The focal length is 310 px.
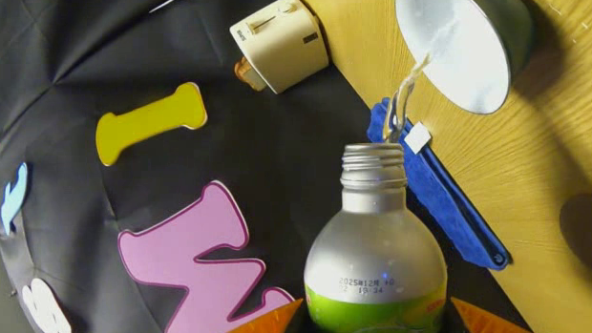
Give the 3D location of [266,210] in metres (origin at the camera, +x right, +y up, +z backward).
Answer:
(-0.046, -0.075, -0.464)

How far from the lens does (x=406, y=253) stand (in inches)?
3.89

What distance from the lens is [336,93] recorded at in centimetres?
54.8

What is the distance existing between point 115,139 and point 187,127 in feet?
0.652

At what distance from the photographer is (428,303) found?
0.095m

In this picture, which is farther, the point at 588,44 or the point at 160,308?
the point at 160,308

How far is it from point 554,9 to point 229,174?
19.25 inches

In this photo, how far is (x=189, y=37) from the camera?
587mm

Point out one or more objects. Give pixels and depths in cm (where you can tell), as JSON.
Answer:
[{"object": "teacup", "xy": [467, 44]}, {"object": "bottle", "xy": [375, 296], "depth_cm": 9.4}, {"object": "folded blue cloth", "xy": [445, 202]}, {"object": "white toaster", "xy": [277, 41], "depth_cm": 46.3}]

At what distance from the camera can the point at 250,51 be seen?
1.520 feet

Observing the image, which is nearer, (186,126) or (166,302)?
(166,302)

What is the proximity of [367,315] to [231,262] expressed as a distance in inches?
14.47

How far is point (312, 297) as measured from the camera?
11.1cm

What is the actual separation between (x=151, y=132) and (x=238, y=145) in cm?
21.2

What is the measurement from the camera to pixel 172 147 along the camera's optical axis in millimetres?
553

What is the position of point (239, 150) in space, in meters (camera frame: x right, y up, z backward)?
(-0.100, 0.031, -0.524)

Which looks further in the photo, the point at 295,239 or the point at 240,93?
the point at 240,93

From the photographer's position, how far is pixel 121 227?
0.498m
